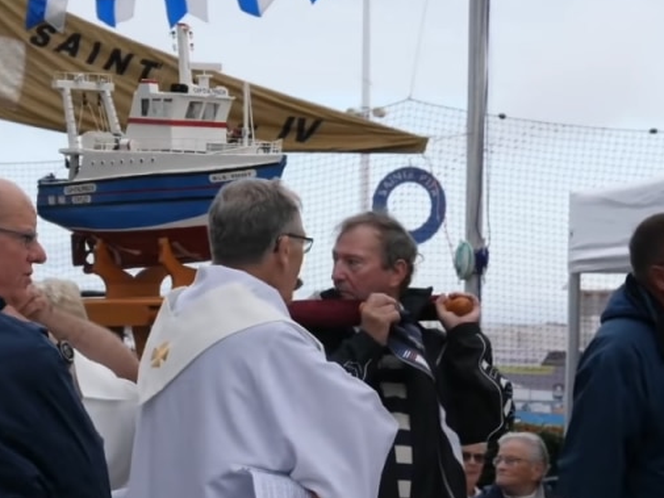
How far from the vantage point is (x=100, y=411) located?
13.8 ft

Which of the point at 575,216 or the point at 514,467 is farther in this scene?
the point at 575,216

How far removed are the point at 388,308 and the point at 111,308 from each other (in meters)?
2.37

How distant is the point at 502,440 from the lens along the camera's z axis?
21.4 feet

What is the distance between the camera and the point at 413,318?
4.38 metres

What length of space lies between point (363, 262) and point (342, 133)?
25.9 feet

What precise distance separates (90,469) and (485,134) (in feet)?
22.4

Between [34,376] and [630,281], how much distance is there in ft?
9.16

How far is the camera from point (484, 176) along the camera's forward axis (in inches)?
362

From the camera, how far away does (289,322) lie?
3692mm

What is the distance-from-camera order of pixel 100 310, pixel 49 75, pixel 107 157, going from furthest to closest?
pixel 49 75
pixel 107 157
pixel 100 310

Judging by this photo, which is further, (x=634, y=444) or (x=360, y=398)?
(x=634, y=444)

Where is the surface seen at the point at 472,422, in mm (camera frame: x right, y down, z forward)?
(386, 478, 4476)

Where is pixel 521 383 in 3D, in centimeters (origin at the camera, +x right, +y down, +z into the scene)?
(196, 139, 1695)

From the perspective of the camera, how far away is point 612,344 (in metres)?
4.79

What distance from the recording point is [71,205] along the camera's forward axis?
9.35m

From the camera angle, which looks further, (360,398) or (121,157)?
(121,157)

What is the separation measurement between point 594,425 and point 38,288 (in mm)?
1662

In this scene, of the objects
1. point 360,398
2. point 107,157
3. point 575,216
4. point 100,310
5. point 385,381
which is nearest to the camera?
point 360,398

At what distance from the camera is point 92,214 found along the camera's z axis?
29.7 ft

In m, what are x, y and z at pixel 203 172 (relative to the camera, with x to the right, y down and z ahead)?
(-0.77, -0.46, 9.61)

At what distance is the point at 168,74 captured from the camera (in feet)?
37.1

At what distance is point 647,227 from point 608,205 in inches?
108
